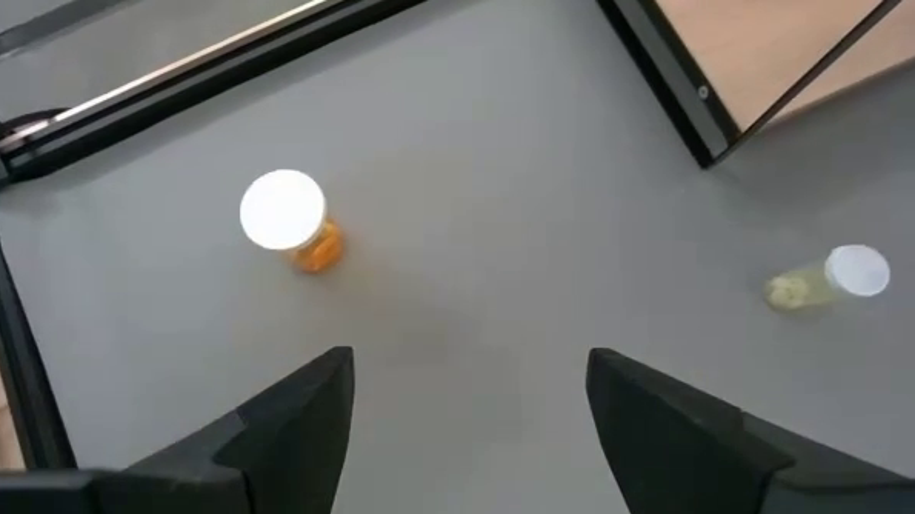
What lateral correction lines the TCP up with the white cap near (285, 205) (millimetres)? Probably 85 millimetres left.
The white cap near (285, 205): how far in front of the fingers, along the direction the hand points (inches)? I'd say 6.4 inches.
